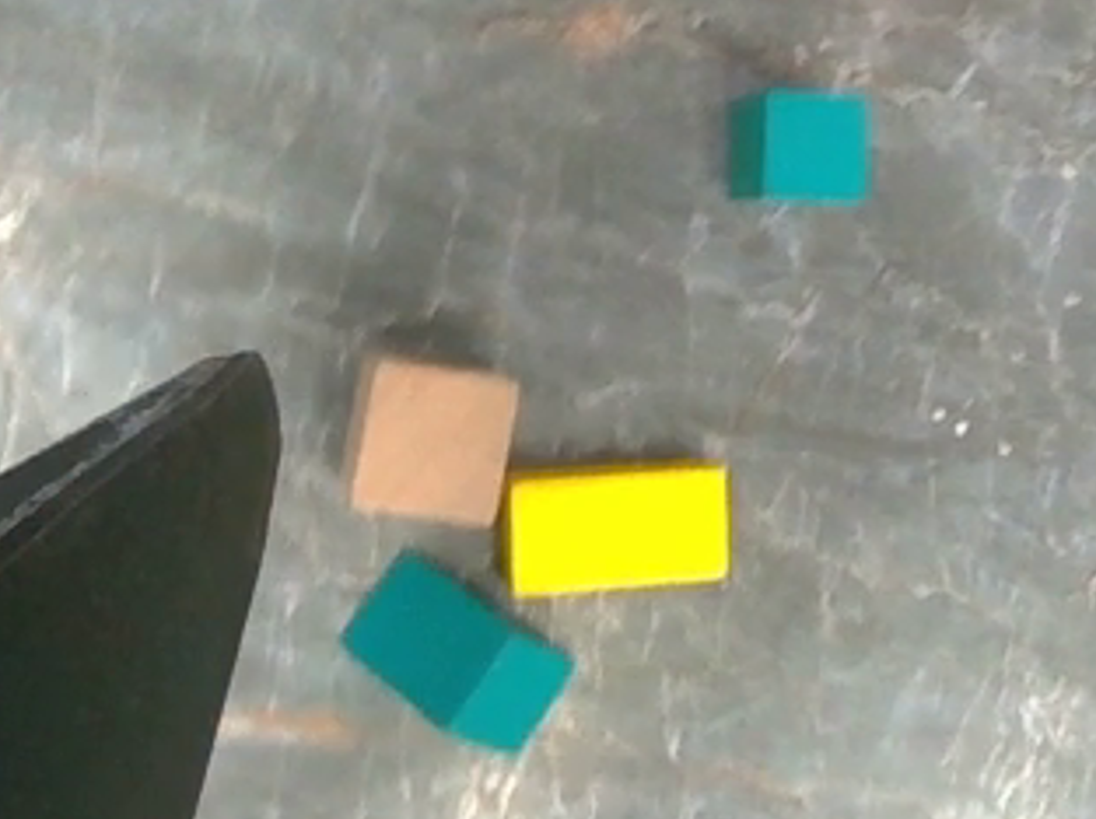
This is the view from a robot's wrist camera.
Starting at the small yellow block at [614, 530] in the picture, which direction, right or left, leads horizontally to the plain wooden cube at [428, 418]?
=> left
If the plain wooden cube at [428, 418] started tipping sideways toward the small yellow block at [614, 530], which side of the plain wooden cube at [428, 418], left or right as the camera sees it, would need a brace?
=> right
